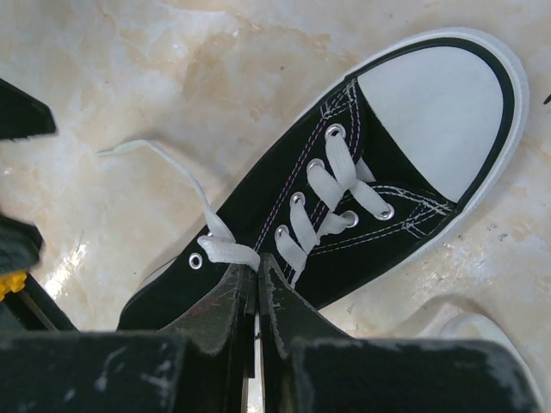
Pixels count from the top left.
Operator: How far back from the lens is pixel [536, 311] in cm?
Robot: 19.0 cm
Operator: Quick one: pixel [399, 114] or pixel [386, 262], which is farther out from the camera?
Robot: pixel [386, 262]
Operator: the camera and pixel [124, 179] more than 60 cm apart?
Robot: no
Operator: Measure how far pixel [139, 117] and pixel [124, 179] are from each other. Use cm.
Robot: 4.3 cm
